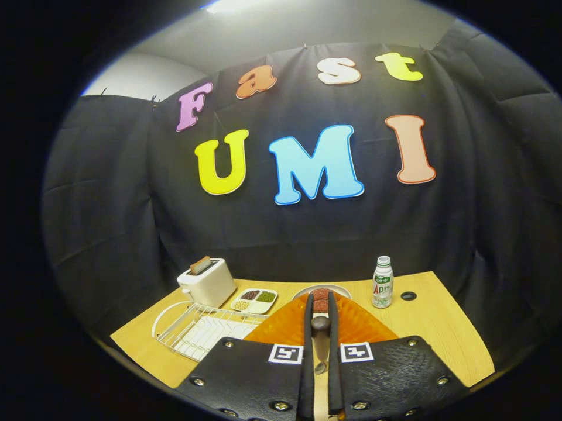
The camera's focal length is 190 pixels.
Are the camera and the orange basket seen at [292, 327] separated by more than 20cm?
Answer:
No
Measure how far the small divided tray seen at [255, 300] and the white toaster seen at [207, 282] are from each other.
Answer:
18.7cm
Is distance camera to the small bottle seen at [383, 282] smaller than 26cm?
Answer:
No
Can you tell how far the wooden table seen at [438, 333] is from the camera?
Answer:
24.0cm
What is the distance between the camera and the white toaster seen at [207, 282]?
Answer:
60.0cm
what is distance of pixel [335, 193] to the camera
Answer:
65.1cm
